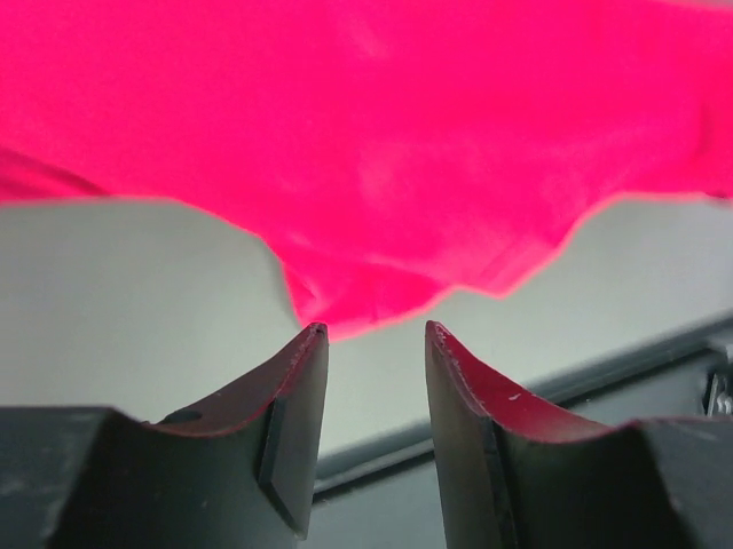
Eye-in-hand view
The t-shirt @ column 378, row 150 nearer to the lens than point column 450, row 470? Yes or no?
No.
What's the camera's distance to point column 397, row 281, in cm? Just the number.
26
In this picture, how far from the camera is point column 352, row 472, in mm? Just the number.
317
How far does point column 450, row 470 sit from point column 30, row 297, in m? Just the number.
0.22
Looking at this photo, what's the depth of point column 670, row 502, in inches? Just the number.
1
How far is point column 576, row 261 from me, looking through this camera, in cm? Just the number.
31
